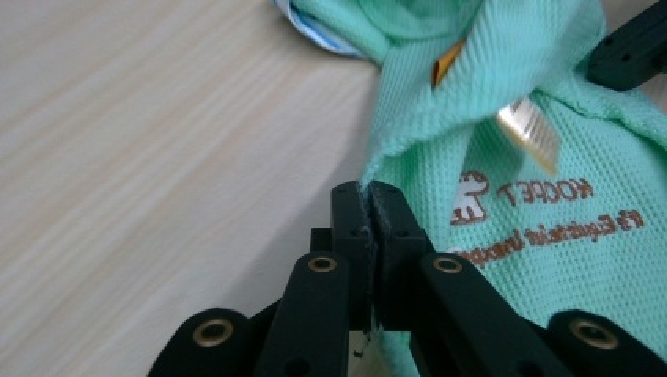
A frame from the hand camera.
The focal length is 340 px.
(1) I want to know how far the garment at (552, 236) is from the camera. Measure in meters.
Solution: 0.114 m
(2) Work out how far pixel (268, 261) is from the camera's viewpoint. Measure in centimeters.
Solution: 12.9 cm
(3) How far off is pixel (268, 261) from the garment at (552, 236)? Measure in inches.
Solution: 3.9 in
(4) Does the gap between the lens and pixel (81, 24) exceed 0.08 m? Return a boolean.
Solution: true
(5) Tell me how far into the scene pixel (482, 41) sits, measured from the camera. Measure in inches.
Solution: 4.1 in
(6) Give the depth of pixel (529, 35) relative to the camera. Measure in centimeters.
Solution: 10.7 cm
